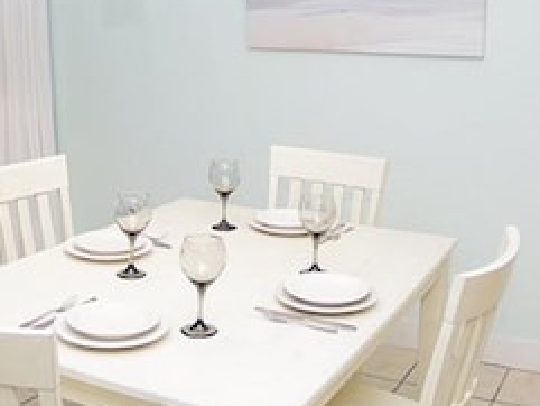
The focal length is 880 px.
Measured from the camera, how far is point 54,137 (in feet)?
14.5

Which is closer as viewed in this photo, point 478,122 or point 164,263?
point 164,263

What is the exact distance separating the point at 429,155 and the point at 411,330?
2.43ft

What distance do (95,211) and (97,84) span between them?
65 centimetres

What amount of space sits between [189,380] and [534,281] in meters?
2.13

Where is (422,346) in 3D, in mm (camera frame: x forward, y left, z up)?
(2725, -449, -419)

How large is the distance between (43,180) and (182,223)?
47 centimetres

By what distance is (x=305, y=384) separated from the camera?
1758mm

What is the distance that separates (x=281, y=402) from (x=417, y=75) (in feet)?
7.03

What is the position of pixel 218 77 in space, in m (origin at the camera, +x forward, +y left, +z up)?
(3.95, 0.24, 0.57)

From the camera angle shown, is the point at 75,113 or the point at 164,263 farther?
the point at 75,113

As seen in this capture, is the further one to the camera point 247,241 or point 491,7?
point 491,7

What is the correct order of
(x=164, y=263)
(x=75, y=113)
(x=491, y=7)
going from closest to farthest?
1. (x=164, y=263)
2. (x=491, y=7)
3. (x=75, y=113)

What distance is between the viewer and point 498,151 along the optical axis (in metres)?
3.49

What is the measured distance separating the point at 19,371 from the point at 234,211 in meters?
1.55

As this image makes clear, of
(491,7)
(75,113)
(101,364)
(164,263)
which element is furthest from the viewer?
(75,113)

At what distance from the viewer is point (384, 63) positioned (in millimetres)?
3602

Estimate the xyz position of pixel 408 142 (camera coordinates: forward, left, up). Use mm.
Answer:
(3631, -563, 253)

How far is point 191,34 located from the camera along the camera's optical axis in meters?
3.98

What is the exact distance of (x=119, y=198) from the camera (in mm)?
2384

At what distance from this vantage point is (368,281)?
2332 mm

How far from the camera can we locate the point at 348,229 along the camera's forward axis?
278 cm

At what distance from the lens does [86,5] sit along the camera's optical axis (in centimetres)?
424
